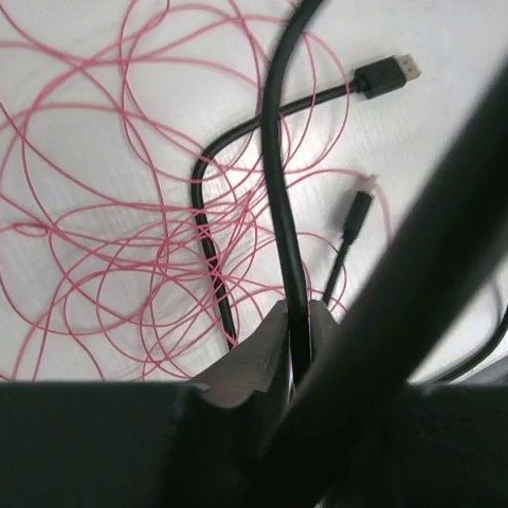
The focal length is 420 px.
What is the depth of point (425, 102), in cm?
27.9
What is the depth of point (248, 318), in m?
0.263
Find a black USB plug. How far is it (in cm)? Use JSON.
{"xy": [378, 78], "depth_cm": 25.0}
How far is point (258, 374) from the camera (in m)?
0.082
